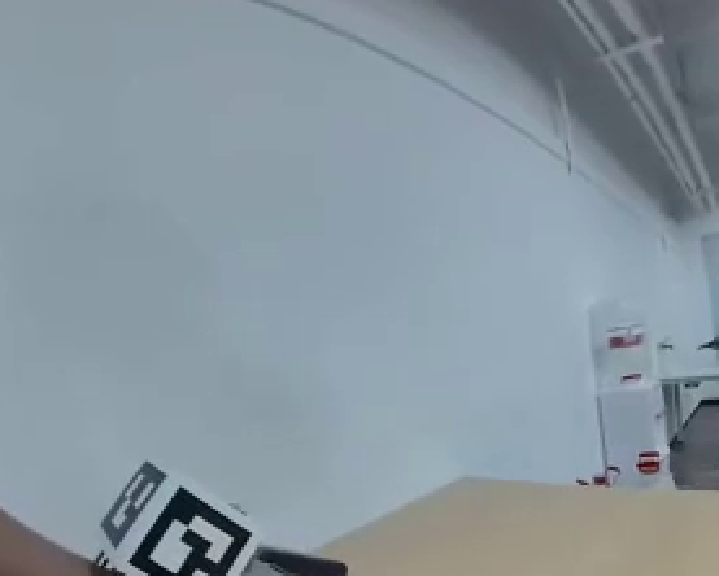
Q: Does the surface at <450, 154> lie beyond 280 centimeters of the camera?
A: nope
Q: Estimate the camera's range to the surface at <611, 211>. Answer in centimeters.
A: 227.4
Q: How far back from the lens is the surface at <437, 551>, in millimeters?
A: 599
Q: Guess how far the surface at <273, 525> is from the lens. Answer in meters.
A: 0.714
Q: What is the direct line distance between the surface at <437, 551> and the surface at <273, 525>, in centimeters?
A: 33.6
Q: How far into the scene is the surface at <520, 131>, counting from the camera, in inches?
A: 66.1
